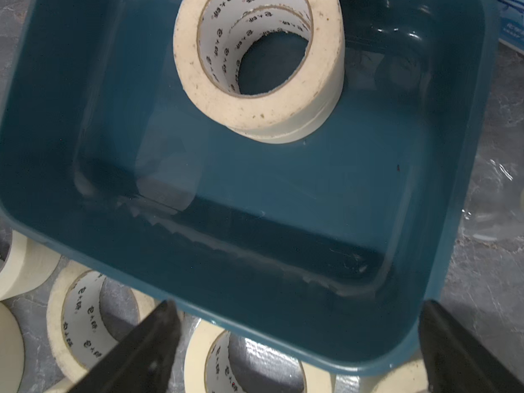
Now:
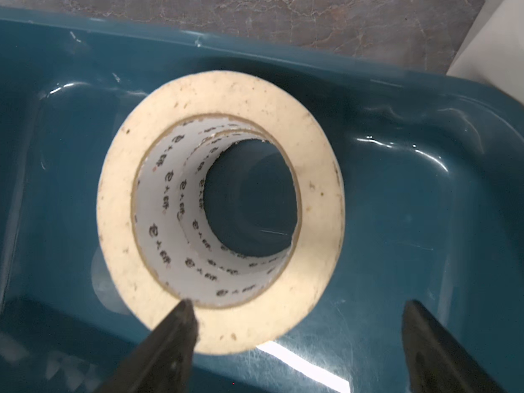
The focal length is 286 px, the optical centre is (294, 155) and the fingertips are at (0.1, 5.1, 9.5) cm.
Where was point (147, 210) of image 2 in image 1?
[205, 44]
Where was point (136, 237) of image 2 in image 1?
[199, 54]
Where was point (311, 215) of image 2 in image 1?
[319, 33]
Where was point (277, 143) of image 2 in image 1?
out of view
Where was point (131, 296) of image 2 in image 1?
[193, 93]
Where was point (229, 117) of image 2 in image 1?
out of view
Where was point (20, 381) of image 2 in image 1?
[94, 205]
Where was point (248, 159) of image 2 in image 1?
[274, 47]
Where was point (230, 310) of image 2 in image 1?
[261, 98]
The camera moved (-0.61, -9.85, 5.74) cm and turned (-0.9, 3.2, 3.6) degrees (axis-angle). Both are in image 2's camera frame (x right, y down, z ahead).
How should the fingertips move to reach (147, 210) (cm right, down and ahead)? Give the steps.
In image 1: (205, 44)
Lens distortion: small, but non-square pixels can throw off triangulation
Depth by eye ≈ 14.1 cm
Right of the camera ≈ -7.3 cm
Down from the camera ≈ 2.5 cm
Offset = (right, down, depth) − fingertips = (-7.3, 2.5, 14.1) − (0.1, 5.1, 9.5) = (-7.4, -2.6, 4.6) cm
Between the fingers? no
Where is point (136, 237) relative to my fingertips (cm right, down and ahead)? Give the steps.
In image 1: (199, 54)
Lens distortion: small, but non-square pixels can throw off triangulation
Depth by eye ≈ 13.3 cm
Right of the camera ≈ -7.4 cm
Down from the camera ≈ 3.6 cm
Offset = (right, down, depth) − fingertips = (-7.4, 3.6, 13.3) − (0.1, 5.1, 9.5) = (-7.5, -1.5, 3.8) cm
Between the fingers? no
